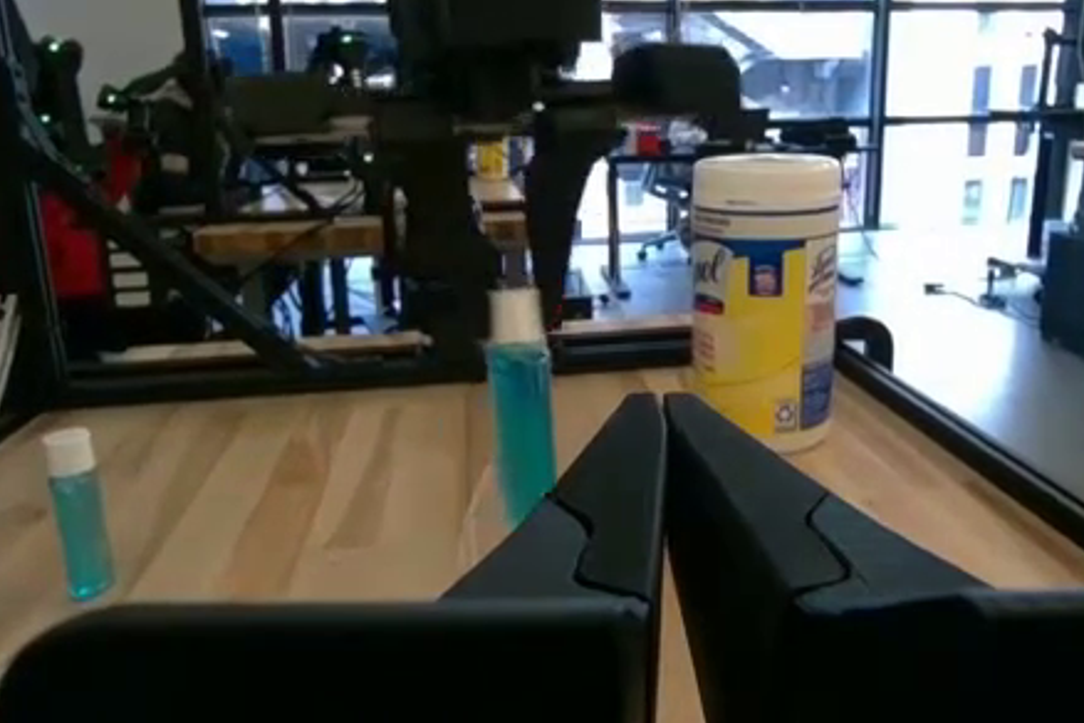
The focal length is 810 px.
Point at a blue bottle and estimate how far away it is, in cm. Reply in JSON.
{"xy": [70, 451], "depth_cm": 42.3}
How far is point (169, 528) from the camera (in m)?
0.50
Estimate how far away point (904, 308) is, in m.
3.93
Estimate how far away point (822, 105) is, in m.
4.83
